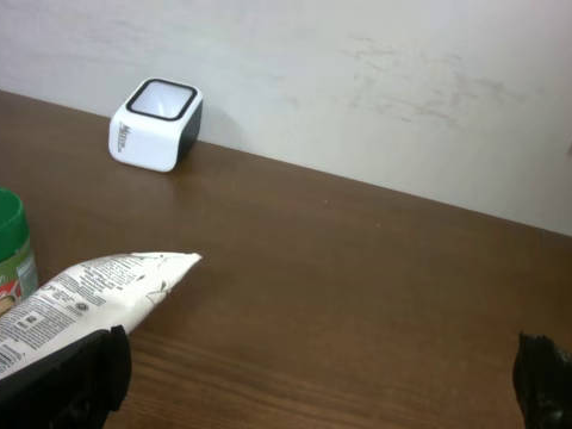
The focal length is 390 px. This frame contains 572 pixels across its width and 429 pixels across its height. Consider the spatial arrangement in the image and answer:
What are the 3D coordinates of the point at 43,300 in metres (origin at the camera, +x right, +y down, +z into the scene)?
(-0.152, 0.054, 0.253)

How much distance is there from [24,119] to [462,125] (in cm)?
64.5

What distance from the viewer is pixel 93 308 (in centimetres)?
26.6

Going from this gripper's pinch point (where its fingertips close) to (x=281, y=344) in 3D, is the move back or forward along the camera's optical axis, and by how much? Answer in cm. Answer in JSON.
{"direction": "forward", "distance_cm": 21.8}

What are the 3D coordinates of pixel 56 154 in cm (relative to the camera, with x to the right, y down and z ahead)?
(-29.2, -7.7, 51.3)

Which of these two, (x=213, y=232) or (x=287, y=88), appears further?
(x=287, y=88)

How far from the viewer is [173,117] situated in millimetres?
518

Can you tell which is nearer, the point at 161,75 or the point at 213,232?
the point at 213,232

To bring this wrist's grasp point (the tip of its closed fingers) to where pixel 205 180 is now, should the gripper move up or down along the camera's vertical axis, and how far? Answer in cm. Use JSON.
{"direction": "up", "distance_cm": 8.0}

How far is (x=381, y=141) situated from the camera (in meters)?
0.596

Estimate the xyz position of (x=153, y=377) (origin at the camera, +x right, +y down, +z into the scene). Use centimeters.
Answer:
(-9.0, 11.1, 26.9)

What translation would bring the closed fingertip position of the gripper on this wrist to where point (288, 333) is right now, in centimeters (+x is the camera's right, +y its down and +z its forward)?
(-0.3, 6.5, 23.1)

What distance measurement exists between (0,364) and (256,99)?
475 mm

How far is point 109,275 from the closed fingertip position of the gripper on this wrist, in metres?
0.242

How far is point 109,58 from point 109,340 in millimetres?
624

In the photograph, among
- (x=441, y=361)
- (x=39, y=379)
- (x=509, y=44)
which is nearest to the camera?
(x=39, y=379)

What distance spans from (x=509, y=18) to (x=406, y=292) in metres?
0.389

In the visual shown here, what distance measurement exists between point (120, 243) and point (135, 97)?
0.796 feet

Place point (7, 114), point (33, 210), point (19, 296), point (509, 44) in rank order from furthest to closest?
1. point (7, 114)
2. point (509, 44)
3. point (33, 210)
4. point (19, 296)

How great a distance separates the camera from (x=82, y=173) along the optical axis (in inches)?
19.06

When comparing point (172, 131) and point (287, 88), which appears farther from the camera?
point (287, 88)

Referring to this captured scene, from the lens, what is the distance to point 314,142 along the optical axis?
616 mm

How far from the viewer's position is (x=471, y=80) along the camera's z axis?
0.530 metres

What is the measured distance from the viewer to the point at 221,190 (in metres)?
0.517

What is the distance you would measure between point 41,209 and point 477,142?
1.884 ft

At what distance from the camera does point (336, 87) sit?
0.569m

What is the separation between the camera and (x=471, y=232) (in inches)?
21.80
